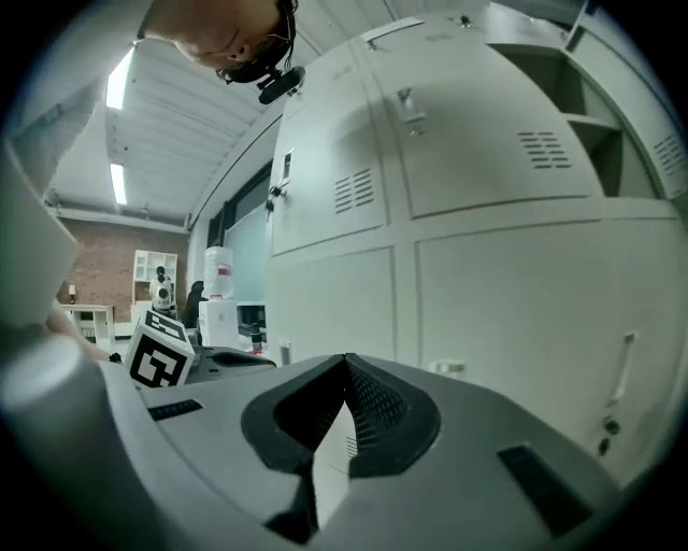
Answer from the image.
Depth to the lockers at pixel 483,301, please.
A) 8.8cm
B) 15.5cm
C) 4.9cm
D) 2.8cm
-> B
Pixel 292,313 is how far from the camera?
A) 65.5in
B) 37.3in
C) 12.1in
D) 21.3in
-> C
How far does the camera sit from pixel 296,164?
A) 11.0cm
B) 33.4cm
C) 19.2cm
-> B
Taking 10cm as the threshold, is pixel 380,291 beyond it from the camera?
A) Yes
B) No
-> A
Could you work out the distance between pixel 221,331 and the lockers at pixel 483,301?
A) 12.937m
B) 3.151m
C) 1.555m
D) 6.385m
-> C
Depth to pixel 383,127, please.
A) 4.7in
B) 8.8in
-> B
